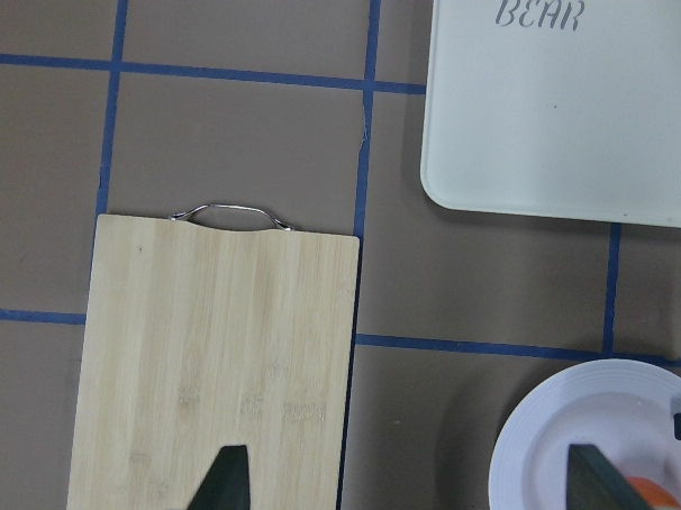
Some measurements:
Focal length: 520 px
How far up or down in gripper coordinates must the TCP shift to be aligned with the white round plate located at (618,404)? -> Down by 94 millimetres
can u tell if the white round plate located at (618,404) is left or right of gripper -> Right
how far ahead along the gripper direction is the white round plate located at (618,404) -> 296 millimetres
